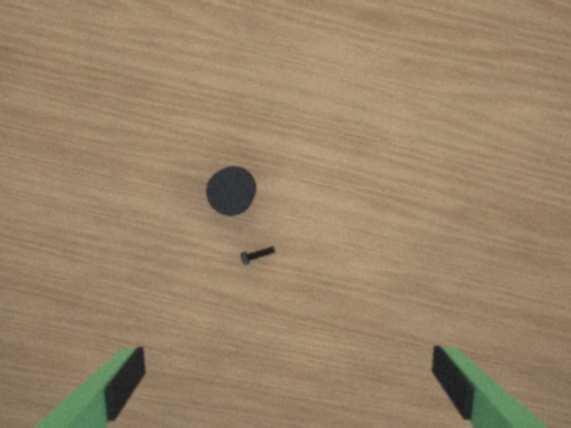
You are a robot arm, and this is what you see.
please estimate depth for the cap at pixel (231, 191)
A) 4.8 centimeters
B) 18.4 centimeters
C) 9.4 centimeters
B)
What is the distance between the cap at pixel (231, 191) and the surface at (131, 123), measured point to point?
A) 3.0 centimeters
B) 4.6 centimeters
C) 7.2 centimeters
C)
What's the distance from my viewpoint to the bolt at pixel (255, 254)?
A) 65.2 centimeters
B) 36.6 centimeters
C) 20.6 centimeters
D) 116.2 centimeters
C)
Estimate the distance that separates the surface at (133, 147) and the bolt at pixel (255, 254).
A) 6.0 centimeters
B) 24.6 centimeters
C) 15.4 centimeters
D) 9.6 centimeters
D)
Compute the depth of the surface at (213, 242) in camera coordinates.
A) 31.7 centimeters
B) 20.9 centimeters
B)
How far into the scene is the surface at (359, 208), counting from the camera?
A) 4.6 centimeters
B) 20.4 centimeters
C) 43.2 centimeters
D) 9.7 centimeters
B)
